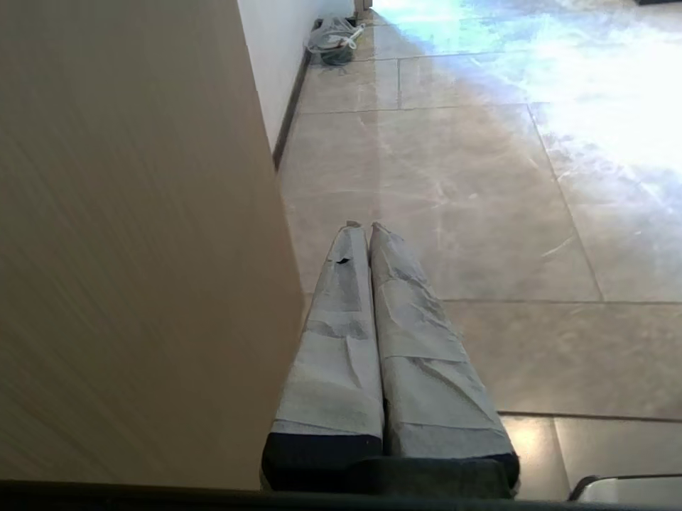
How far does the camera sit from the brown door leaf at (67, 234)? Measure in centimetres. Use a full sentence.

The camera is separated from the brown door leaf at (67, 234) by 21.6 centimeters.

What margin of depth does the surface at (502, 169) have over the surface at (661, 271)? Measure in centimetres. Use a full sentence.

Relative to the camera, the surface at (502, 169) is deeper than the surface at (661, 271) by 29.4 centimeters.

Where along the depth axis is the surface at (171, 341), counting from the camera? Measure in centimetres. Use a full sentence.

Looking through the camera, the surface at (171, 341) is about 31.5 centimeters away.

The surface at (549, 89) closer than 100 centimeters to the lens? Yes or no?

No.

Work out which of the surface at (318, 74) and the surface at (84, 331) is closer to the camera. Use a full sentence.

Of the two, the surface at (318, 74) and the surface at (84, 331), the one nearest the camera is the surface at (84, 331).

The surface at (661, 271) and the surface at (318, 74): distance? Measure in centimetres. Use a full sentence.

The real-world distance between the surface at (661, 271) and the surface at (318, 74) is approximately 135.7 centimeters.

